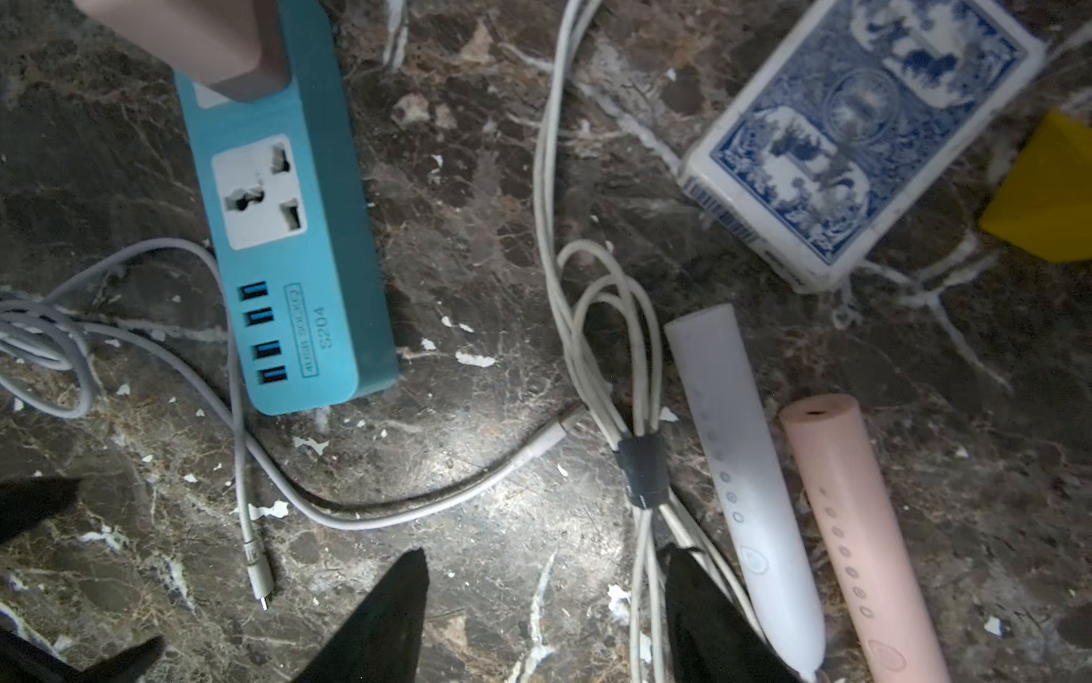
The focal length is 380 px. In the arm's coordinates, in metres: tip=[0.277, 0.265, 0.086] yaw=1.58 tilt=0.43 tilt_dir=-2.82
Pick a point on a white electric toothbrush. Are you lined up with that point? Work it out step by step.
White electric toothbrush: pixel (732, 450)
Where the gripper would land: (566, 464)
Offset right in the image: about 0.062 m
Offset up in the image: about 0.014 m
Image right, in the arm's axes = (cos(yaw), sin(yaw)) = (cos(1.58), sin(1.58)) = (-0.009, 1.000)
Image up, in the arm's axes = (-sin(yaw), cos(yaw)) = (-1.000, -0.009)
Move = offset right * image right + offset up * image up = 0.062 * (-0.009, 1.000) + 0.014 * (-1.000, -0.009) = (-0.015, 0.062) m
New position = tip + move = (0.277, 0.265) + (-0.015, 0.062) = (0.262, 0.327) m
Length of the move = sqrt((-0.015)^2 + 0.062^2) = 0.064 m
Lined up (within 0.02 m)? 0.064 >= 0.02, so no
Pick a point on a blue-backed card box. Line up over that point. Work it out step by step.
Blue-backed card box: pixel (856, 135)
Where the gripper would land: (566, 464)
Offset right in the image: about 0.097 m
Offset up in the image: about 0.115 m
Image right, in the arm's axes = (cos(yaw), sin(yaw)) = (cos(1.58), sin(1.58)) = (-0.009, 1.000)
Image up, in the arm's axes = (-sin(yaw), cos(yaw)) = (-1.000, -0.009)
Move = offset right * image right + offset up * image up = 0.097 * (-0.009, 1.000) + 0.115 * (-1.000, -0.009) = (-0.116, 0.096) m
New position = tip + move = (0.277, 0.265) + (-0.116, 0.096) = (0.161, 0.361) m
Length of the move = sqrt((-0.116)^2 + 0.096^2) = 0.151 m
Lined up before the move (within 0.02 m)? 0.151 >= 0.02, so no
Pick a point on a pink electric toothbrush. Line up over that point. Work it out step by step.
Pink electric toothbrush: pixel (845, 533)
Where the gripper would land: (566, 464)
Offset right in the image: about 0.103 m
Offset up in the image: about -0.013 m
Image right, in the arm's axes = (cos(yaw), sin(yaw)) = (cos(1.58), sin(1.58)) = (-0.009, 1.000)
Image up, in the arm's axes = (-sin(yaw), cos(yaw)) = (-1.000, -0.009)
Move = offset right * image right + offset up * image up = 0.103 * (-0.009, 1.000) + (-0.013) * (-1.000, -0.009) = (0.012, 0.103) m
New position = tip + move = (0.277, 0.265) + (0.012, 0.103) = (0.289, 0.368) m
Length of the move = sqrt(0.012^2 + 0.103^2) = 0.104 m
Lined up before the move (within 0.02 m)? 0.104 >= 0.02, so no
